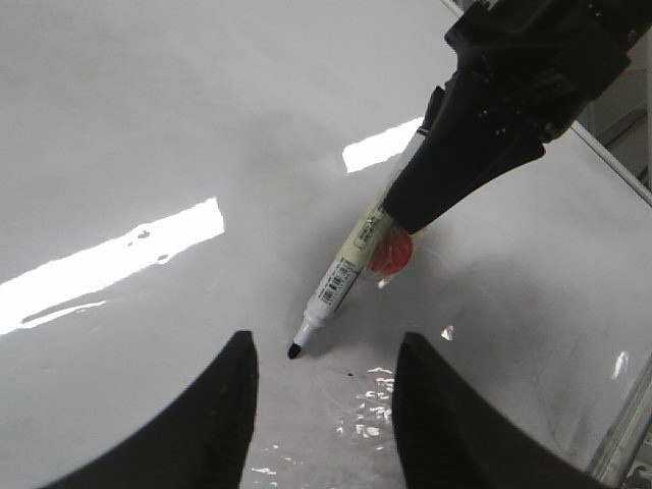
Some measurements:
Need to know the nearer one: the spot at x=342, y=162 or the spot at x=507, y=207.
spot at x=342, y=162
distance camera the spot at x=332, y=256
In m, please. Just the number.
0.314
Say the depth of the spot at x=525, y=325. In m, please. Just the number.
0.355
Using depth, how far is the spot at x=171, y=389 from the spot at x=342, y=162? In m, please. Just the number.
0.206
